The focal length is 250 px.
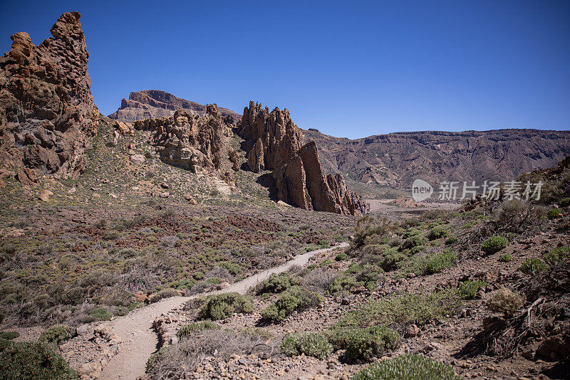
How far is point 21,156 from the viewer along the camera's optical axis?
74.7 feet

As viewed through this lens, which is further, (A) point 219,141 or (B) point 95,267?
(A) point 219,141

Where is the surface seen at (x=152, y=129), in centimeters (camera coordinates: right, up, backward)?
(-2066, 936, -3916)

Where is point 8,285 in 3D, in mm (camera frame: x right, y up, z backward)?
(-11689, -4027, -10664)

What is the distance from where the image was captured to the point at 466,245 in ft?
29.9

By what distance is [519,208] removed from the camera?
8.87 metres

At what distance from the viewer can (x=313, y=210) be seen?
41.7 metres

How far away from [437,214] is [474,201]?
484 cm

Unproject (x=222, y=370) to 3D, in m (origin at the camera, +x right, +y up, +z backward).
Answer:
(-1.20, -3.49, -4.86)

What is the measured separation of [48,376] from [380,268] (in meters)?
10.1

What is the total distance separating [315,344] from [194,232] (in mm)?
18431

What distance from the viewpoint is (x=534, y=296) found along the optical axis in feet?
14.4

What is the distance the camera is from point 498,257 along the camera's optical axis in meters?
7.06

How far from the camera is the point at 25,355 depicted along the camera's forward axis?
5555mm

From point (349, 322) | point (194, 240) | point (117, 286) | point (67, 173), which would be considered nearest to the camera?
point (349, 322)

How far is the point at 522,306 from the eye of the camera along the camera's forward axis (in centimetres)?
415

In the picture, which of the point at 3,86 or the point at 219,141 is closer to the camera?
the point at 3,86

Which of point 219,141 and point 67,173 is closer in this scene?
point 67,173

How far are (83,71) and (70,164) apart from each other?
38.2 ft

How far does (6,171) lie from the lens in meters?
20.9

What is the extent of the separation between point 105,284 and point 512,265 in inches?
618

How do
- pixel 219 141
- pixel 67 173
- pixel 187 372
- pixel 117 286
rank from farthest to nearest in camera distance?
pixel 219 141 → pixel 67 173 → pixel 117 286 → pixel 187 372

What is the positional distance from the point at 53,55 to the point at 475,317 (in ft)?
130
